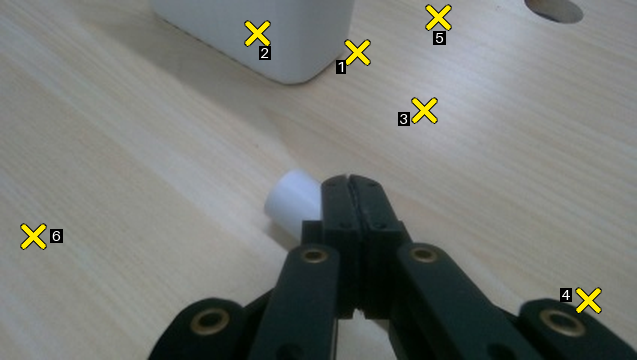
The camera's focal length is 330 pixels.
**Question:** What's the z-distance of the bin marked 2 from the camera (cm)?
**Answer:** The depth is 18.1 cm.

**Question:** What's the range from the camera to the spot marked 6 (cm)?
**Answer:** 14.7 cm.

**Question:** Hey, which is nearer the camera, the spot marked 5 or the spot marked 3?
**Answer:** It's the spot marked 3.

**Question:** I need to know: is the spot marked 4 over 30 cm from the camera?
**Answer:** no

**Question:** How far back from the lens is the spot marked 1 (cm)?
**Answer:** It's roughly 23.4 cm from the lens.

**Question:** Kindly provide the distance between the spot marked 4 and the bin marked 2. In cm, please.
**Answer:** About 21.2 cm, straight-line.

